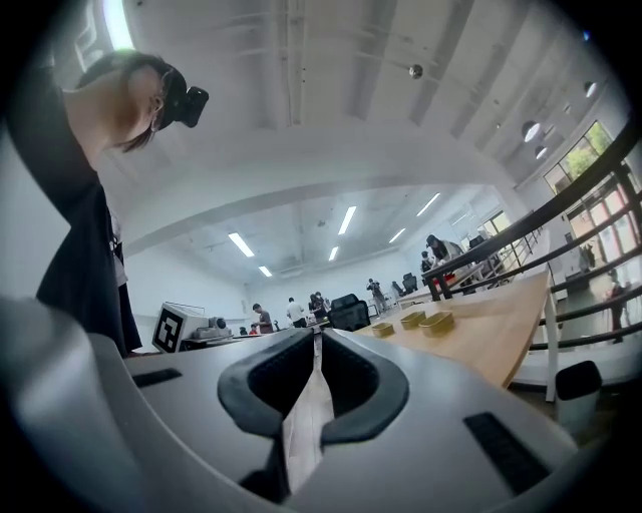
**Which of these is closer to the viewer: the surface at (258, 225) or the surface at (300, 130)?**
The surface at (300, 130).

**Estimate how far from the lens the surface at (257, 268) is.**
Approx. 5.62 metres.

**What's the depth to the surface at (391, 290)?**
Approx. 6.03 metres.

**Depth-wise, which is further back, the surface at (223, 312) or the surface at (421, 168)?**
The surface at (223, 312).

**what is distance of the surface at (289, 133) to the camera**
Approx. 1.84 metres.

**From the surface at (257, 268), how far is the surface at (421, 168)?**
Approx. 5.74 metres.

